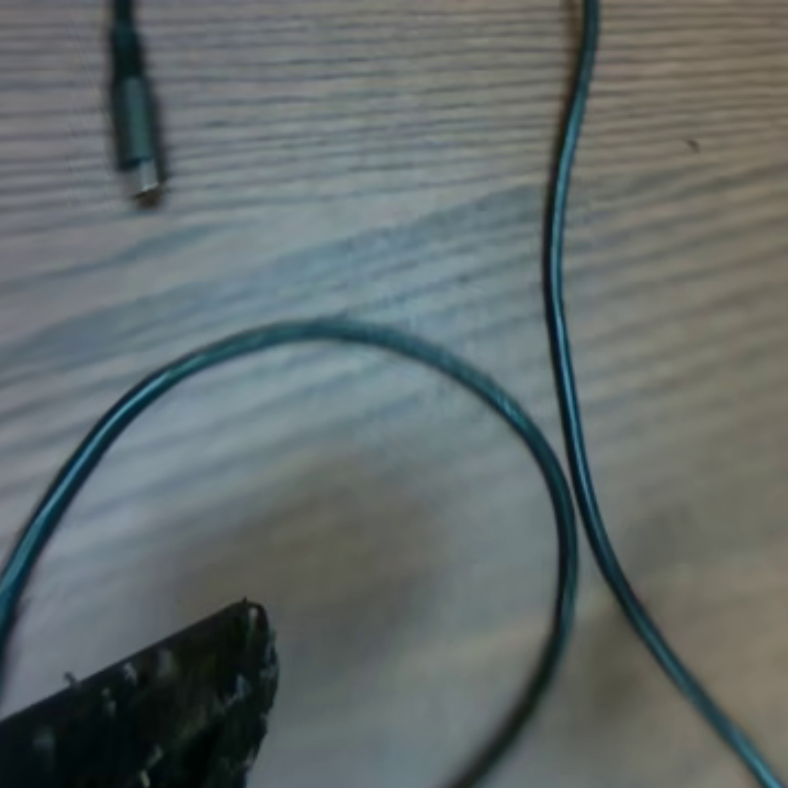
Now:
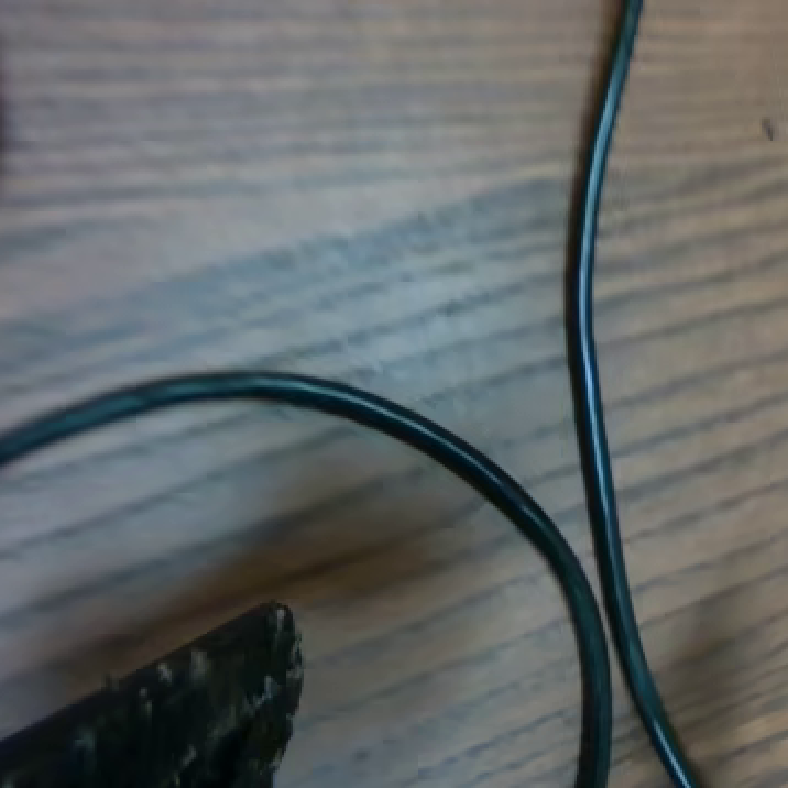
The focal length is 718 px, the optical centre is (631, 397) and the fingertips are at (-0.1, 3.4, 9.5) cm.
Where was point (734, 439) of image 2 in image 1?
[668, 371]
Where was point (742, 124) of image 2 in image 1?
[672, 141]
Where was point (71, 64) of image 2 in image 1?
[208, 118]
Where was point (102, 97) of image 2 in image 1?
[228, 139]
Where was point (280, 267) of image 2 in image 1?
[347, 251]
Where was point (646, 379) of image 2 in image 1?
[601, 327]
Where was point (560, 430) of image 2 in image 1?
[540, 362]
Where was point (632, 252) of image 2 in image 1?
[591, 237]
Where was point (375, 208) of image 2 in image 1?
[408, 208]
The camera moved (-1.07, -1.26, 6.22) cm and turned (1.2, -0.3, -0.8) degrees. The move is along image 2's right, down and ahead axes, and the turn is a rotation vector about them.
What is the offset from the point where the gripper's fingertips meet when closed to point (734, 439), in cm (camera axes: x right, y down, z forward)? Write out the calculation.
In image 1: (668, 371)
Lens distortion: small
Corrected for the turn = (668, 371) rotated by (-1.2, 0.3, 0.8) degrees = (672, 387)
Parallax in x = 672 - 734 = -62 px
Pixels from centre = 672 - 631 = 41 px
Depth = (focal length · move right - pixels from centre · move ahead) / parallax = (718 · (-1.07) - 41 · 6.22) / (-62) = (-768.26 - 255.02) / (-62) = -1023.28 / (-62) = 16.5 cm
Right of the camera = (x - centre x) · depth / focal length = (734 - 631) · 16.5 / 718 = 2.4 cm
Down from the camera = (y - centre y) · depth / focal length = (439 - 397) · 16.5 / 718 = 1.0 cm
From the fingertips = (right, down, depth) - fingertips = (2.4, 1.0, 16.5) - (-0.1, 3.4, 9.5) = (2.5, -2.4, 7.0) cm
Between the fingers? no
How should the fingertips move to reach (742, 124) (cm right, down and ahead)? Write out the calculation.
In image 1: (672, 141)
Lens distortion: small
Corrected for the turn = (672, 141) rotated by (-1.2, 0.3, 0.8) degrees = (679, 158)
Parallax in x = 679 - 742 = -63 px
Pixels from centre = 679 - 631 = 48 px
Depth = (focal length · move right - pixels from centre · move ahead) / parallax = (718 · (-1.07) - 48 · 6.22) / (-63) = (-768.26 - 298.56) / (-63) = -1066.82 / (-63) = 16.9 cm
Right of the camera = (x - centre x) · depth / focal length = (742 - 631) · 16.9 / 718 = 2.6 cm
Down from the camera = (y - centre y) · depth / focal length = (124 - 397) · 16.9 / 718 = -6.4 cm
From the fingertips = (right, down, depth) - fingertips = (2.6, -6.4, 16.9) - (-0.1, 3.4, 9.5) = (2.7, -9.8, 7.4) cm
Between the fingers? no
